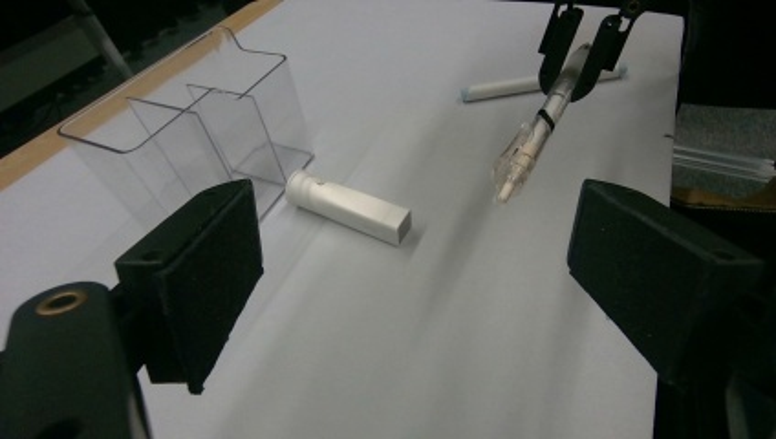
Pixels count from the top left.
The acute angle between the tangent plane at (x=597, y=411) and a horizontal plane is 0 degrees.
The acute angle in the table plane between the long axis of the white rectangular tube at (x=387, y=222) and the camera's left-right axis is 27 degrees.
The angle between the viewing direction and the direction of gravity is 42 degrees.
